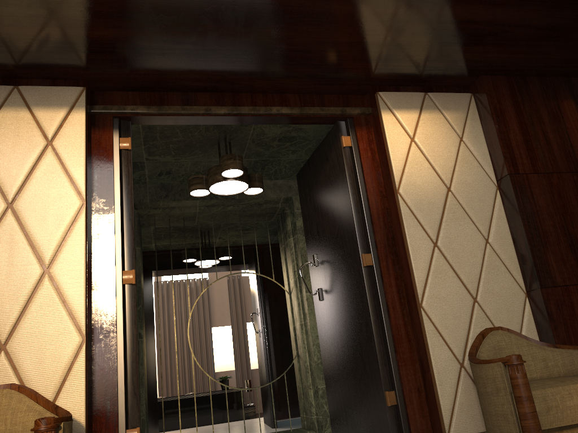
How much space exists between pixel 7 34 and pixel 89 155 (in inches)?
23.4

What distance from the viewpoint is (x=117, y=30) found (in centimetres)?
212

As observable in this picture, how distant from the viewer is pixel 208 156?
361cm

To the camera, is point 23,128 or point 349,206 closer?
point 23,128

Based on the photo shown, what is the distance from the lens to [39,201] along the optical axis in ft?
7.05

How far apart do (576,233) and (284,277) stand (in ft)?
7.57

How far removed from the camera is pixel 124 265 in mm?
2309

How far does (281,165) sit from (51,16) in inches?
84.9

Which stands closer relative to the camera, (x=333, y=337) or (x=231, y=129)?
(x=333, y=337)

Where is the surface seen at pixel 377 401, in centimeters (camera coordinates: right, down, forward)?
(43, 90, 245)

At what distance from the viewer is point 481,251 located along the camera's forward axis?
2.55 m

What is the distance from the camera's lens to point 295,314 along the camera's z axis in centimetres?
410

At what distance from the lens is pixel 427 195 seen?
259cm

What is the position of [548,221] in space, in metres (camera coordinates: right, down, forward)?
(1.35, 0.03, 2.59)

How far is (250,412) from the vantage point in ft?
12.7

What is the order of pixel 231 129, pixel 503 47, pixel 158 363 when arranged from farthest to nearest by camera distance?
pixel 158 363 > pixel 231 129 > pixel 503 47

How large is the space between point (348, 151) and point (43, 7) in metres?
1.60

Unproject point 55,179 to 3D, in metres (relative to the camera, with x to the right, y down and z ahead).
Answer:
(-1.02, -0.16, 2.20)

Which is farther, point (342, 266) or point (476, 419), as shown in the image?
point (342, 266)

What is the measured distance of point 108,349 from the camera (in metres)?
2.14

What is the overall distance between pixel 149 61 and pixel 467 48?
1584 mm

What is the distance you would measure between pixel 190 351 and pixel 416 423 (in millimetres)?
2091

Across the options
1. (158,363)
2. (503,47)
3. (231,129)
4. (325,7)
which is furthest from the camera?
(158,363)
